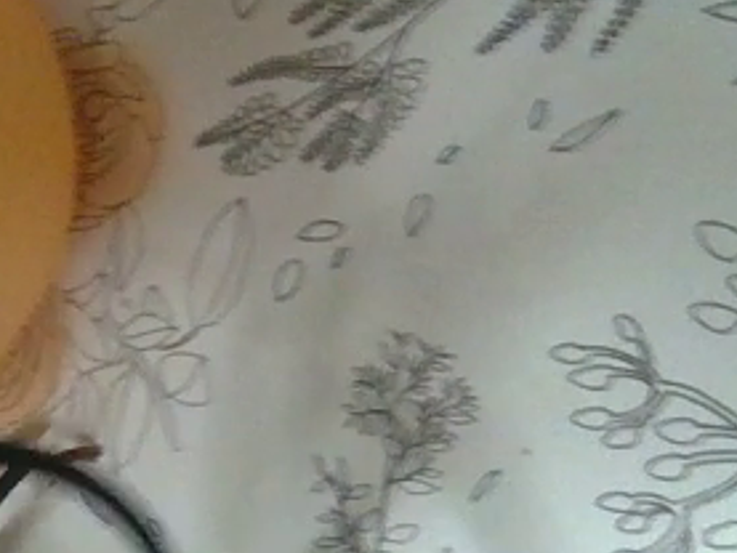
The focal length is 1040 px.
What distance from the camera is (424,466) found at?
0.493ft

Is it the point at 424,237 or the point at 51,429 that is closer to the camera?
the point at 424,237

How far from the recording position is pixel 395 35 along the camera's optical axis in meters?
0.144

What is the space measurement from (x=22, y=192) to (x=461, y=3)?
0.063m

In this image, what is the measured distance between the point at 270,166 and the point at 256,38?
0.018 meters

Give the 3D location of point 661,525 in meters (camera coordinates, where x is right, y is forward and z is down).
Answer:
(0.038, 0.142, 0.033)

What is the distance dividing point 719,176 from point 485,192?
0.092 feet

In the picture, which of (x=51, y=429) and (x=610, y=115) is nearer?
(x=610, y=115)

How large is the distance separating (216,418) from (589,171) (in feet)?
0.213

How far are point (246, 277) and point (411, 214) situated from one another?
0.027 m

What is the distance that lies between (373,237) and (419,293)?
10mm

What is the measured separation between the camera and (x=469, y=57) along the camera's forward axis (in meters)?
0.141

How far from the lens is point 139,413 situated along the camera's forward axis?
0.535 ft

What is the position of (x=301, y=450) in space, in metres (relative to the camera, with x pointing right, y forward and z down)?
(-0.010, 0.156, 0.026)

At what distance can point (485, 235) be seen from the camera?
0.144 metres

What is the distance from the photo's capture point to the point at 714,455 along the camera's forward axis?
0.456 ft

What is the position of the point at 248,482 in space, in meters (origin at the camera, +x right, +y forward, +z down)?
(-0.019, 0.159, 0.032)

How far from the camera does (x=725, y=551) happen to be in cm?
14.0

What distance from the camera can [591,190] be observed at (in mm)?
139

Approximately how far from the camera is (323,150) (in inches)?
5.86
